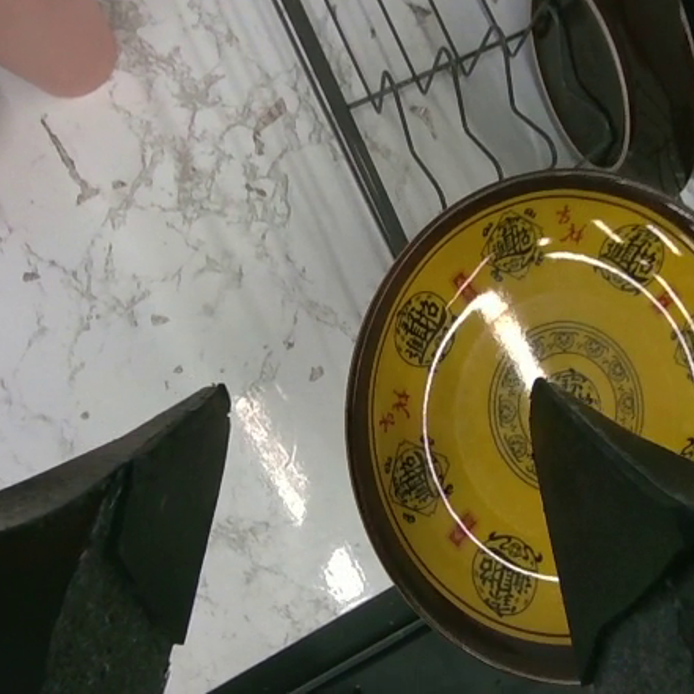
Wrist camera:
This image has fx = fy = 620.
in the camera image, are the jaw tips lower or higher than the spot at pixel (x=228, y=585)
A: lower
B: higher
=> B
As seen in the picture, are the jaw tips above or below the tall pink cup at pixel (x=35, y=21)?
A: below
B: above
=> A
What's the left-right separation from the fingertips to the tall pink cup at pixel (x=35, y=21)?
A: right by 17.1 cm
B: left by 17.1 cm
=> B
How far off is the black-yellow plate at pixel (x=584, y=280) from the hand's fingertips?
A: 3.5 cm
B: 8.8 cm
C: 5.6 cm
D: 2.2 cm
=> B
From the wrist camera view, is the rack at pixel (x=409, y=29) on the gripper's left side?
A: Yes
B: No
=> B
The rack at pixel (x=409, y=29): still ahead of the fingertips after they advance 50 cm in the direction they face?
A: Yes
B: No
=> B
